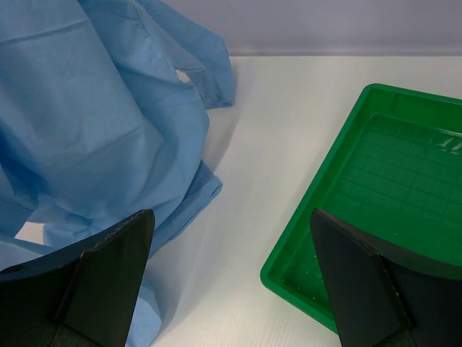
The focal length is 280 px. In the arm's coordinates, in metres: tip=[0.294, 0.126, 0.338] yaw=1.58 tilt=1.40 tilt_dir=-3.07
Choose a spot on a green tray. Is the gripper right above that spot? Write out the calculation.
Green tray: pixel (388, 177)
Spot straight below the gripper: (308, 292)
Gap right in the image ≈ 0.149 m
Gap up in the image ≈ 0.163 m
Image right, in the arm's axes = (cos(yaw), sin(yaw)) = (cos(1.58), sin(1.58)) = (-0.009, 1.000)
Image up, in the arm's axes = (-sin(yaw), cos(yaw)) = (-1.000, -0.009)
Move = gap right × image right + gap up × image up = 0.149 × (-0.009, 1.000) + 0.163 × (-1.000, -0.009) = (-0.164, 0.148) m
New position = tip + move = (0.294, 0.126) + (-0.164, 0.148) = (0.130, 0.274) m
Distance to move = √((-0.164)² + 0.148²) = 0.221 m
Lined up (within 0.02 m)? 0.221 ≥ 0.02, so no
